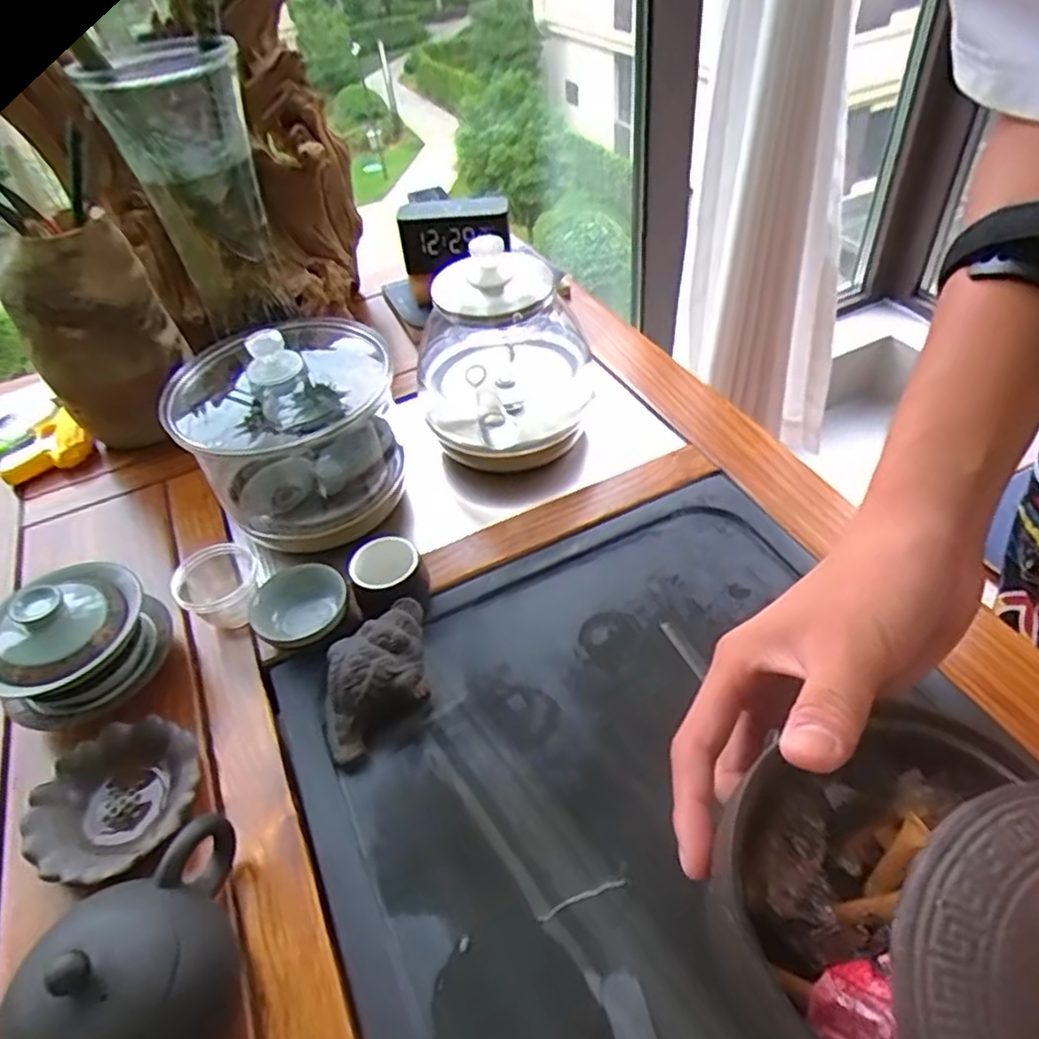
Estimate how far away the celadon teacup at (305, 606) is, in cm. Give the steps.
Edge pixels: (249, 606), (349, 606)
Real size: about 6.8 cm
Size in the image = 349 - 249 = 100 px
Focal length: about 700 px
Depth = focal length * real size / size in the image = 700 * 6.8 / 100 = 47.6 cm
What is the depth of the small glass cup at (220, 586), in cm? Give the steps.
Edge pixels: (170, 586), (258, 586)
Real size: about 6.1 cm
Size in the image = 258 - 170 = 88 px
Depth = focal length * real size / size in the image = 700 * 6.1 / 88 = 48.5 cm
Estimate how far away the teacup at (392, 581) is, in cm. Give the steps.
Edge pixels: (348, 576), (427, 576)
Real size: about 5.5 cm
Size in the image = 427 - 348 = 79 px
Depth = focal length * real size / size in the image = 700 * 5.5 / 79 = 48.7 cm
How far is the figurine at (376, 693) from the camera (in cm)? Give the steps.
Edge pixels: (411, 598), (338, 766)
Real size: about 11.3 cm
Size in the image = sqrt((411 - 338)^2 + (766 - 598)^2) = 183 px
Depth = focal length * real size / size in the image = 700 * 11.3 / 183 = 43.2 cm
